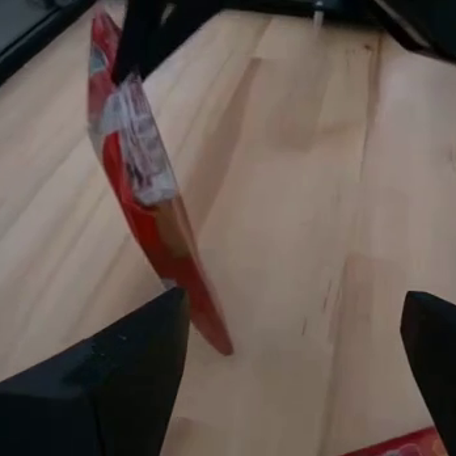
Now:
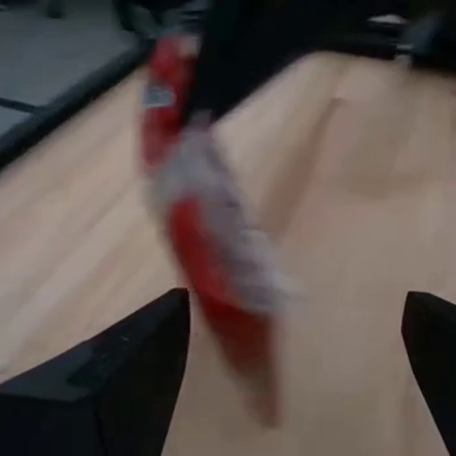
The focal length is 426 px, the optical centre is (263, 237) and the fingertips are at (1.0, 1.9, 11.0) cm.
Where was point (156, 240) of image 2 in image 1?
[92, 215]
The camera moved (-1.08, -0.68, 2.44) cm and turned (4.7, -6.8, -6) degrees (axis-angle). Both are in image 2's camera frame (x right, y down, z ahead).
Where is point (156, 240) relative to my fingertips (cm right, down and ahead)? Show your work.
Match in image 1: (92, 215)
Lens distortion: small
Without the rotation = (92, 215) rotated by (-4.7, 6.8, 6) degrees = (150, 236)
Disparity in x = 150 − 156 = -6 px, too small to triangulate
Depth by eye ≈ 32.4 cm
Right of the camera = (x − centre x) × depth ÷ focal length = (156 − 263) × 32.4 ÷ 426 = -8.1 cm
Down from the camera = (y − centre y) × depth ÷ focal length = (240 − 237) × 32.4 ÷ 426 = 0.2 cm
From the fingertips = (right, down, depth) − fingertips = (-8.1, 0.2, 32.4) − (1.0, 1.9, 11.0) = (-9.1, -1.7, 21.4) cm
If I closed now, would that point be between the fingertips? no
